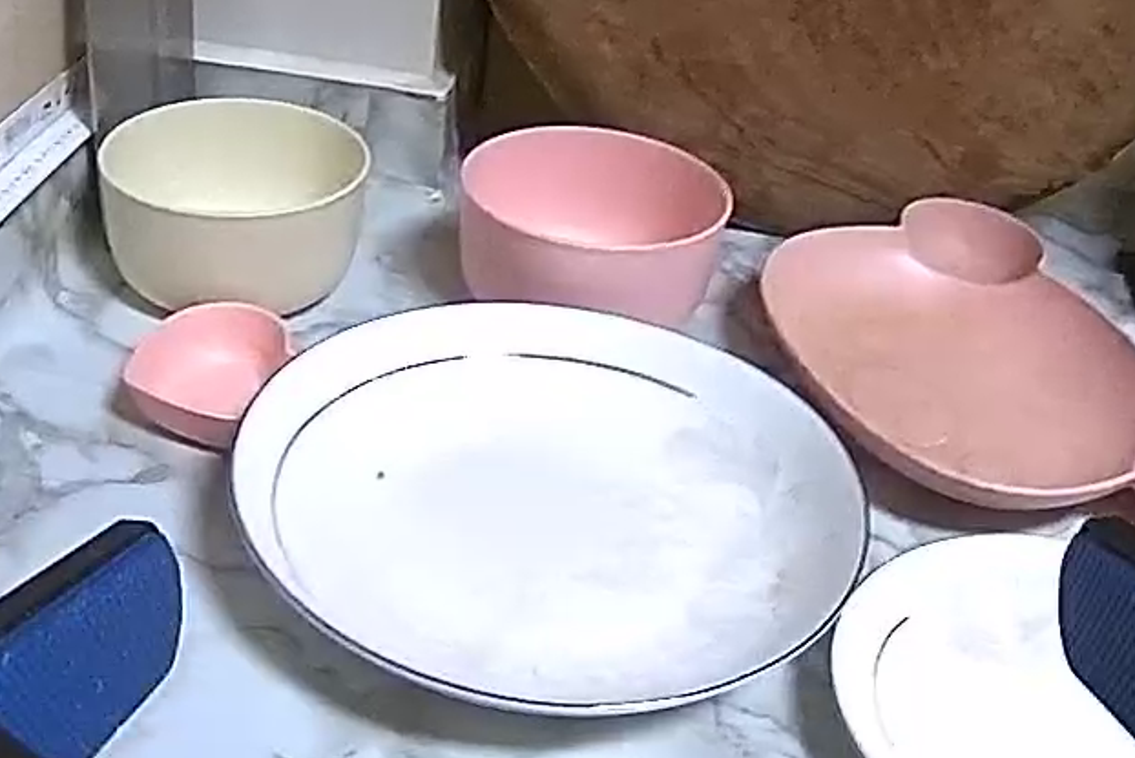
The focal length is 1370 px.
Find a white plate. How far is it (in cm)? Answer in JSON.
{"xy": [530, 508], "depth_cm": 46.1}
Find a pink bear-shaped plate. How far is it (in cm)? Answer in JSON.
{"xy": [935, 336], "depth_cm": 60.0}
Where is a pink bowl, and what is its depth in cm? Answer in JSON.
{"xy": [601, 187], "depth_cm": 62.0}
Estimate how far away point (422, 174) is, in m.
0.664
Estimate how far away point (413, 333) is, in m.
0.497
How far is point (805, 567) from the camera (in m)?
0.429
